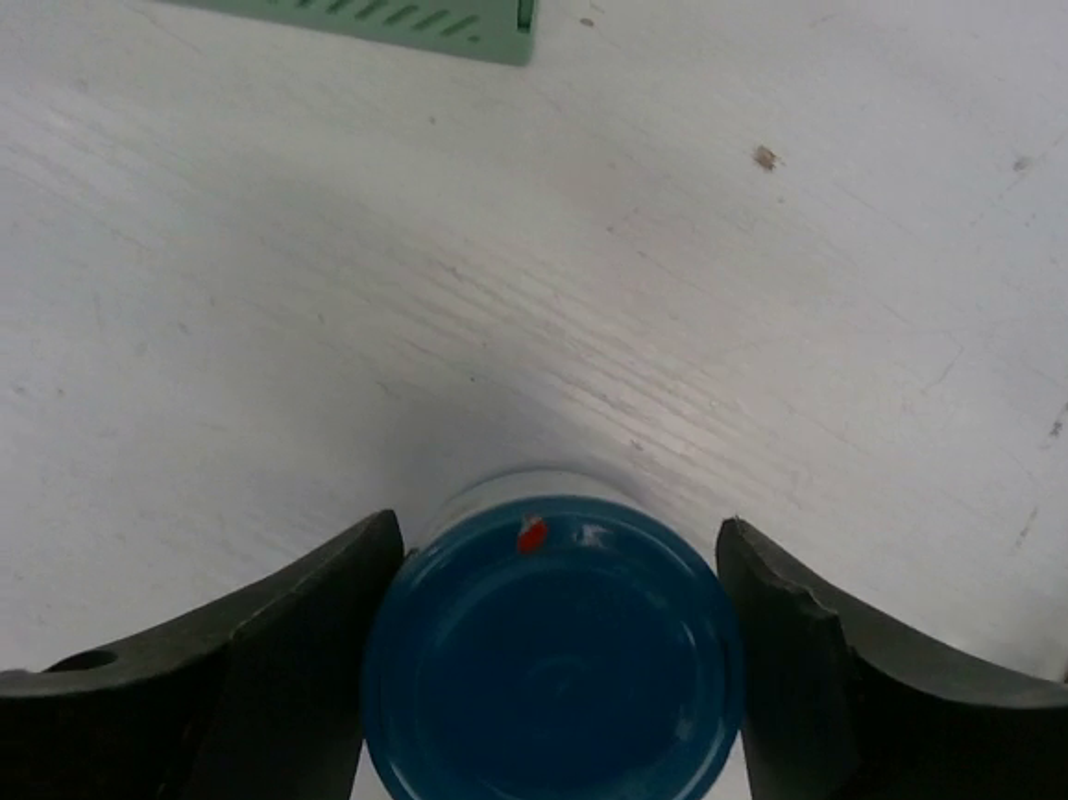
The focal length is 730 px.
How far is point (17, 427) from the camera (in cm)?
16.6
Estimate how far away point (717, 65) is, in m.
0.182
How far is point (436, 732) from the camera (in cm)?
11.3
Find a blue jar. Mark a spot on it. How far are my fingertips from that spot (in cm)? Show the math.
Where the fingertips would meet: at (561, 535), depth ≈ 14.9 cm
Blue jar: at (551, 675), depth ≈ 11.5 cm
Ahead = object depth − fingertip depth = 11.5 − 14.9 = -3.4 cm
Right of the fingertips ≈ 0.0 cm
Down from the fingertips ≈ 1.9 cm
Total distance = √(ahead² + right² + down²) = √((-3.4)² + 0.0² + 1.9²) = 3.9 cm
